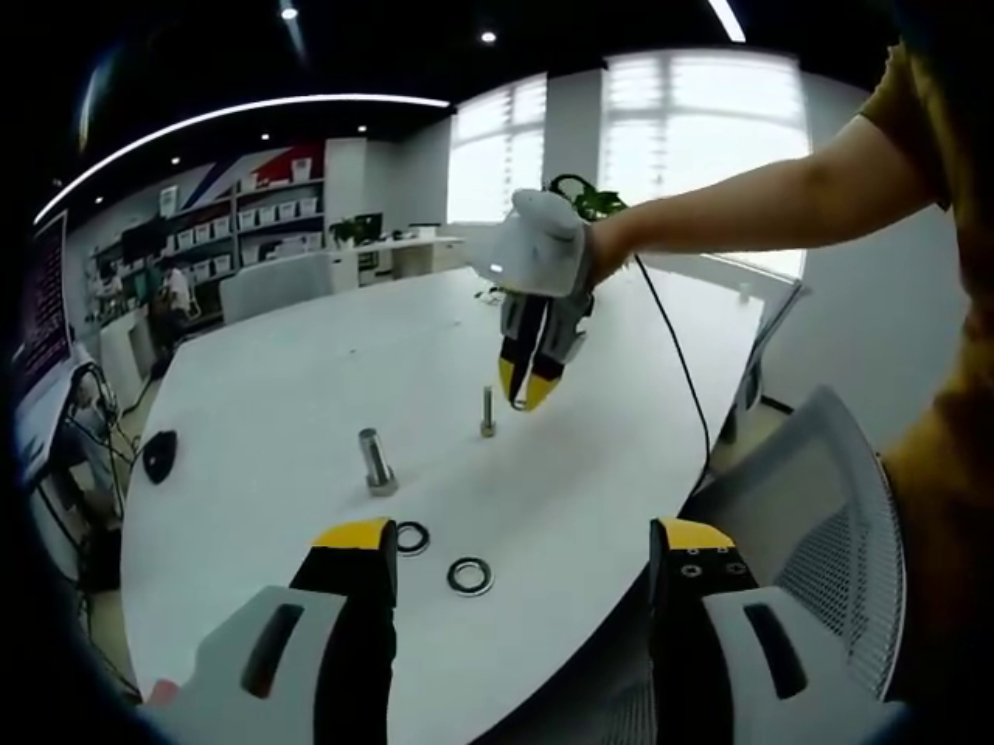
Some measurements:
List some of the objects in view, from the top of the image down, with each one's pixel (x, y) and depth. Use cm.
green potted plant: [592, 204], 87.4 cm
green potted plant: [344, 233], 301.1 cm
white desk: [413, 256], 347.8 cm
gray office chair: [272, 284], 87.6 cm
white desk: [295, 422], 37.8 cm
small metal bolt: [488, 424], 38.3 cm
large metal bolt: [381, 480], 28.7 cm
metal ring washer: [486, 584], 21.6 cm

